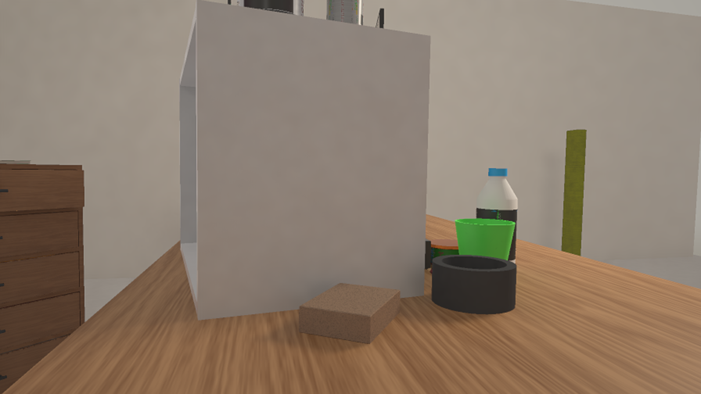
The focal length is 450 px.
Could you estimate how far the surface at 192,275 is from the camera?
Answer:
598mm.
Which object, the cup located at 484,237 or the box located at 350,312, has more distance to the camera?
Answer:
The cup.
Report the depth value at the surface at 352,340.
Answer:
409mm.
Looking at this photo, what's the depth of the surface at 193,220?
Answer:
856mm.
1000mm — is the surface at 510,220 closer than that to the camera? Write 1 for yes and 0 for no.
Answer:
1
Find the distance between the surface at 273,282 and the camera.
Answer:
489mm.
